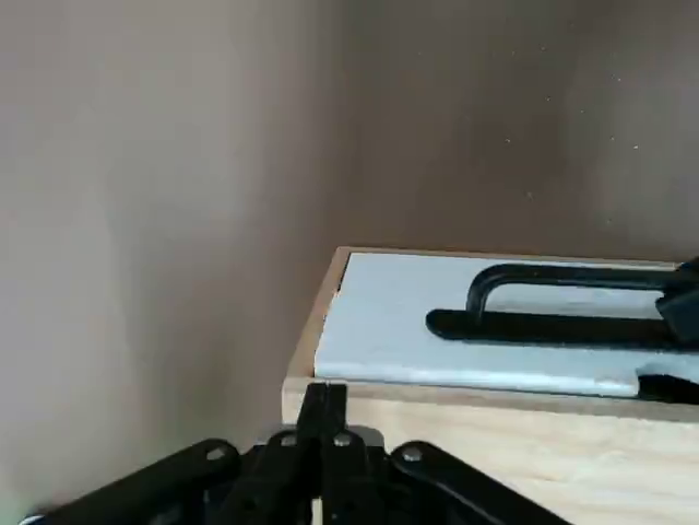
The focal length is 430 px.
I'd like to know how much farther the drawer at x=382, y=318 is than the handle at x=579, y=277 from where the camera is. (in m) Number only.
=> 0.053
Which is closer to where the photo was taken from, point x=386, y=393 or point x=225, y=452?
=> point x=225, y=452
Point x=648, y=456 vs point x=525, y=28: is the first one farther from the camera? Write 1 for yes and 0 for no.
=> 0
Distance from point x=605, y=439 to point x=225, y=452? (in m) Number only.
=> 0.158
